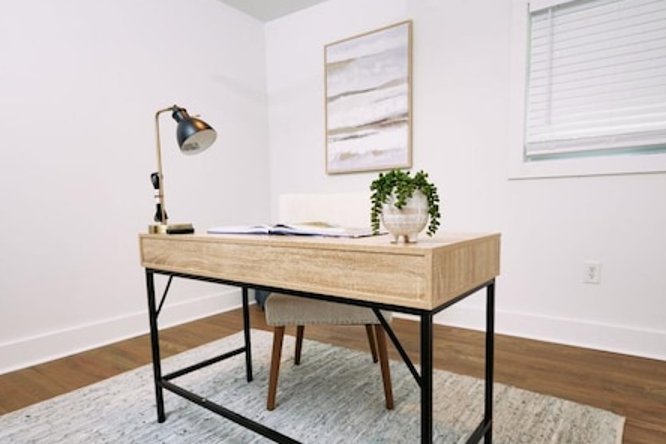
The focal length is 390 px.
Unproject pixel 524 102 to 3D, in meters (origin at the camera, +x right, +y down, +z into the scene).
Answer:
(1.15, -0.70, 2.29)

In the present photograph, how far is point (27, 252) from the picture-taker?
2282mm

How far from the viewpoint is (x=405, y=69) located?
9.04ft

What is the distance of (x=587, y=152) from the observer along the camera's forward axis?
212 cm

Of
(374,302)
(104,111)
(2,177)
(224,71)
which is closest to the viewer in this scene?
(374,302)

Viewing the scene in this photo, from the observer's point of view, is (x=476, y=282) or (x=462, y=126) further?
(x=462, y=126)

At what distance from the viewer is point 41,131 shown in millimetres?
2343

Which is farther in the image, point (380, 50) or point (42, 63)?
point (380, 50)

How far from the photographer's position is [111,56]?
104 inches

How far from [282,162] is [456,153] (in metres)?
1.59

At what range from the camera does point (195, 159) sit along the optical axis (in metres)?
3.09

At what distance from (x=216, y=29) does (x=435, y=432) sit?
3.20m

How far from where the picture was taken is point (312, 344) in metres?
2.35

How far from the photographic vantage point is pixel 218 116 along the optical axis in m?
3.24

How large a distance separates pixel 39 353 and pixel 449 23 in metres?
3.15

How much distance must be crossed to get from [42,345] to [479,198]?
8.95ft

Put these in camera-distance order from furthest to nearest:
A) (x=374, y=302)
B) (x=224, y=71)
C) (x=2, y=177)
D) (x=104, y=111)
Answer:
(x=224, y=71)
(x=104, y=111)
(x=2, y=177)
(x=374, y=302)

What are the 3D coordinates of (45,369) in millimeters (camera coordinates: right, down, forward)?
(-1525, 804, 2175)

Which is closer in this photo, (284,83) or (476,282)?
(476,282)

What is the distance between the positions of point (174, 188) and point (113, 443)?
186cm

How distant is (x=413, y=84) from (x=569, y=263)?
1.55m

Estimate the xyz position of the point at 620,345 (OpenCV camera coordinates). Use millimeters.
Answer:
(1614, 695, 2006)

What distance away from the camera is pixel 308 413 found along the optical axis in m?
1.56
